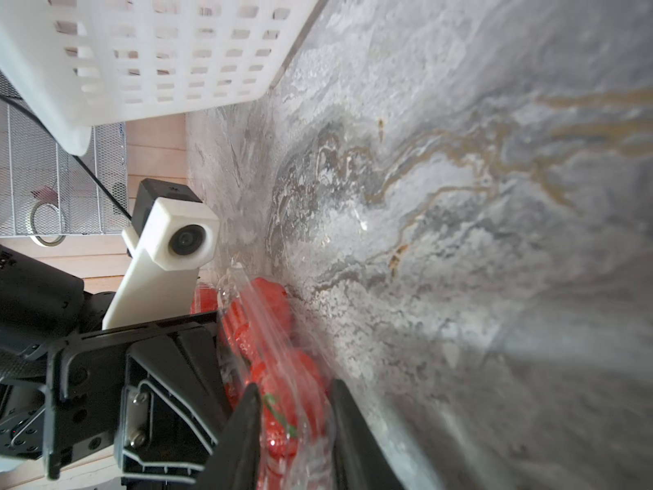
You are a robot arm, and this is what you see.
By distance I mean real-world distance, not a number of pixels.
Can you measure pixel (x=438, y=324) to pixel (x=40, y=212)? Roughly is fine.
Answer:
773 mm
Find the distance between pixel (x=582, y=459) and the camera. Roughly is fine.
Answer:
56 mm
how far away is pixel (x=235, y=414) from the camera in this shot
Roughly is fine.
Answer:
75 mm
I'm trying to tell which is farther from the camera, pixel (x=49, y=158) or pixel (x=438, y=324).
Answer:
pixel (x=49, y=158)
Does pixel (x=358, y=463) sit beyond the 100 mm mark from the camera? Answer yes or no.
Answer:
no
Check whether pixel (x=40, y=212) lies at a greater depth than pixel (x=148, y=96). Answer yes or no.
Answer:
yes
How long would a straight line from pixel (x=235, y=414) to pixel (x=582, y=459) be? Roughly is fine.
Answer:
75 mm
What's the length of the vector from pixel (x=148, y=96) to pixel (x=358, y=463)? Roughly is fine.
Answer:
155 mm
